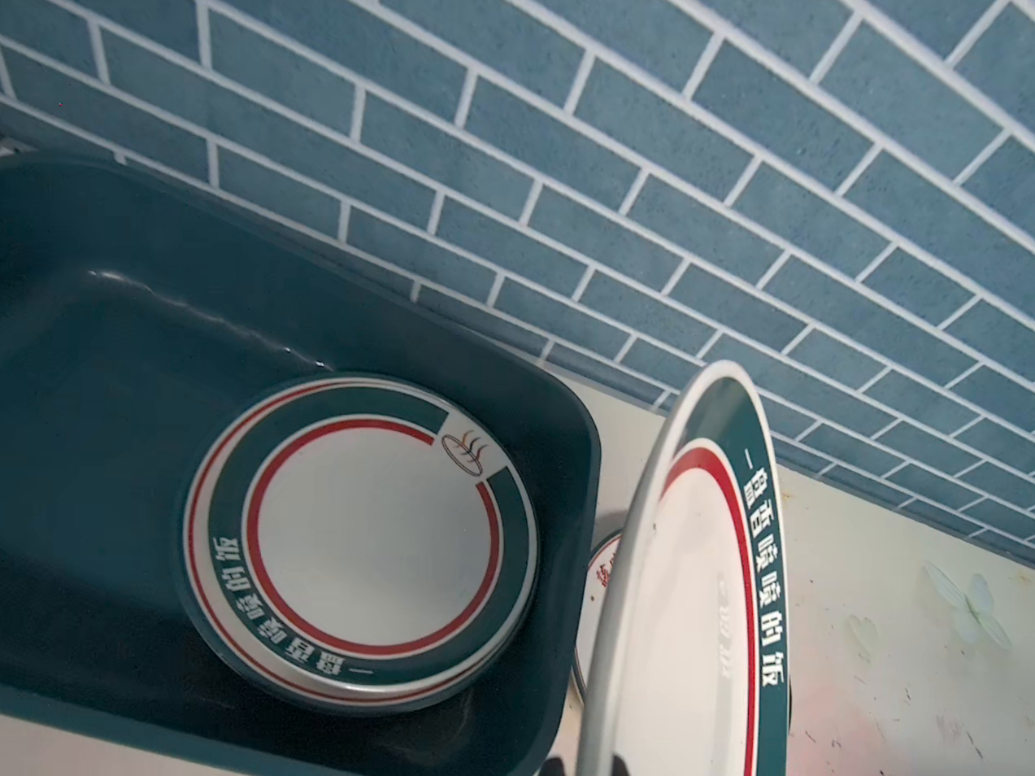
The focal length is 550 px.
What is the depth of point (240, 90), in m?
0.356
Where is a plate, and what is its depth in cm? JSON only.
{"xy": [358, 517], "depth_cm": 31.6}
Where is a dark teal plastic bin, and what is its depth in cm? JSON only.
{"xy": [65, 314], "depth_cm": 32.1}
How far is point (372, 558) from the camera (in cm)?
31.0
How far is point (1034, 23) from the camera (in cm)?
30.3
